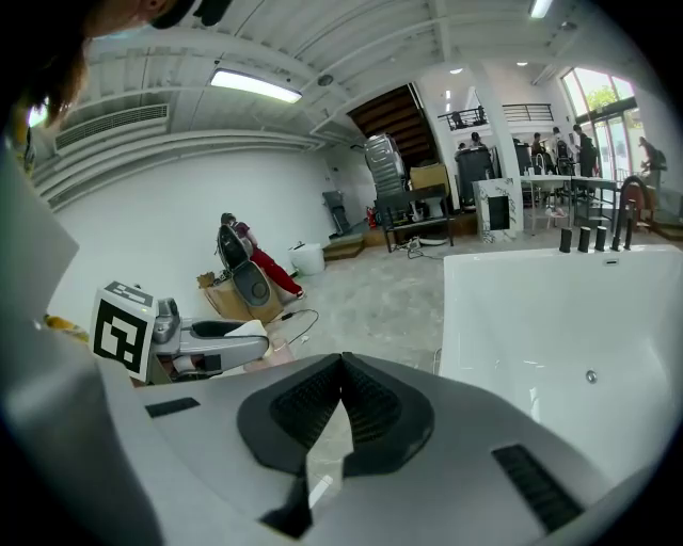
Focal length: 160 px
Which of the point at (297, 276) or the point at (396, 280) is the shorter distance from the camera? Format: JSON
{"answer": "point at (396, 280)"}
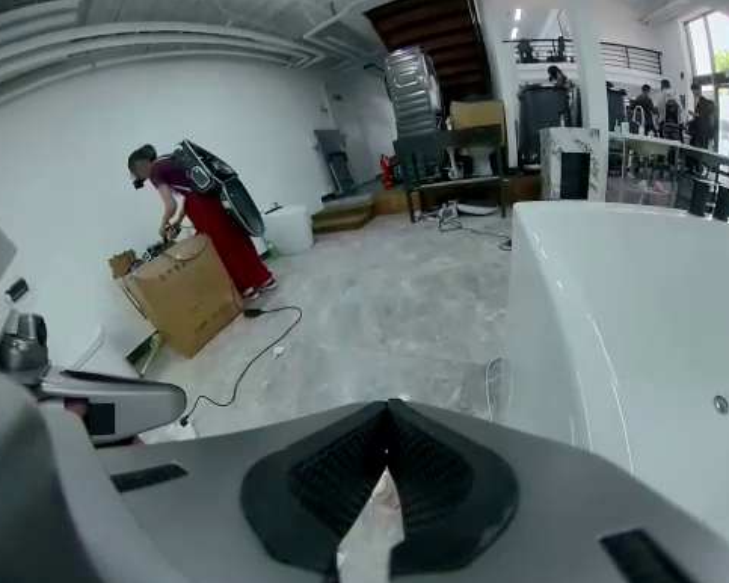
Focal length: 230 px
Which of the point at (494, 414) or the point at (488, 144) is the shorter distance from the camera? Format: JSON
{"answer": "point at (494, 414)"}
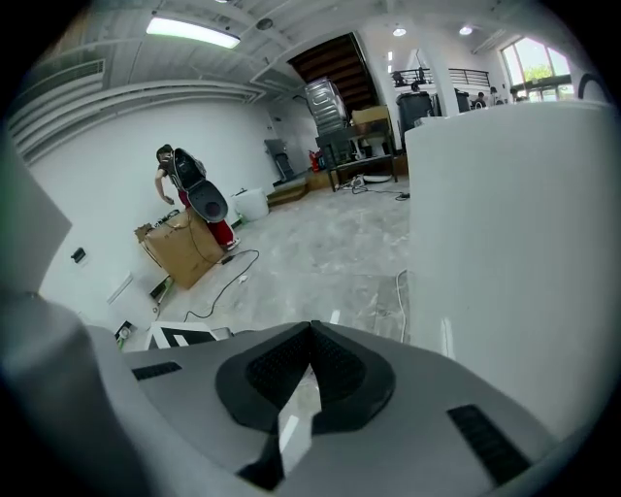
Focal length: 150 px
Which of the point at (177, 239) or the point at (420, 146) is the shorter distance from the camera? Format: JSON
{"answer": "point at (420, 146)"}
